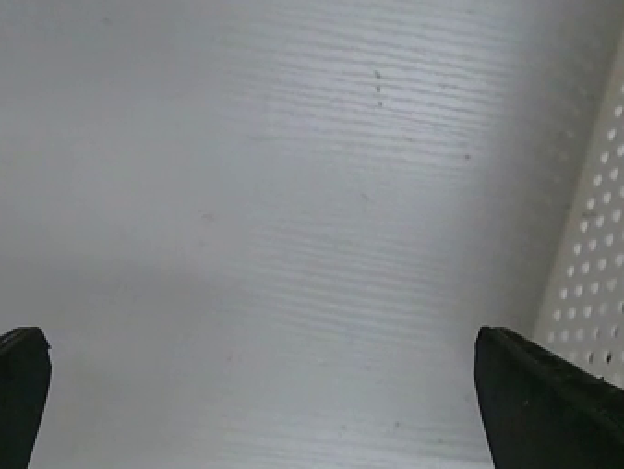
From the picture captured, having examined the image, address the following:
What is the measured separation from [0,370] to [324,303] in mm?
168

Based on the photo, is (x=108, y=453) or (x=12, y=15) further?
(x=108, y=453)

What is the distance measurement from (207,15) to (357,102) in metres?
0.06

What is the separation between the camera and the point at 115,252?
26.3 centimetres

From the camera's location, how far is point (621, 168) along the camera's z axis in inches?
10.63

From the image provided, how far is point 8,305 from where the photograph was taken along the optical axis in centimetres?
25.7

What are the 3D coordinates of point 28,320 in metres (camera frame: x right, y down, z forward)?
(-0.104, 0.032, 0.259)

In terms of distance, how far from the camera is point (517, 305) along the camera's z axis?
29.9 centimetres

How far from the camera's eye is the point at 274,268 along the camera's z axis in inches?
10.86

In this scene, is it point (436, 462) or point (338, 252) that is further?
point (436, 462)

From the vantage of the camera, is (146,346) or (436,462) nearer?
(146,346)

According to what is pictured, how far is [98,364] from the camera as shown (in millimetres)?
267

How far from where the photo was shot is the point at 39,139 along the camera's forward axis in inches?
9.94

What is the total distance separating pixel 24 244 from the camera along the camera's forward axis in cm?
25.6

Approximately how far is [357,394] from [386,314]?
0.113ft

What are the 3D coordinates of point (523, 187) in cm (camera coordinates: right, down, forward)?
(8.4, -1.9, 29.2)

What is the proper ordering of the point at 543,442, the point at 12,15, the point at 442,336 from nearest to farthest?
the point at 543,442
the point at 12,15
the point at 442,336

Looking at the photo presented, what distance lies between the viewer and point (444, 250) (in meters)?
0.29

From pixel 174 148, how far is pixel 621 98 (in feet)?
0.56

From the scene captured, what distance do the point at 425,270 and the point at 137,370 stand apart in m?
0.12

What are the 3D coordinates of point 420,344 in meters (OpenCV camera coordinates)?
(0.043, 0.045, 0.292)

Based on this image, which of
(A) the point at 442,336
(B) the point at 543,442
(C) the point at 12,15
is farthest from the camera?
(A) the point at 442,336

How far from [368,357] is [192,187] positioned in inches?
3.80
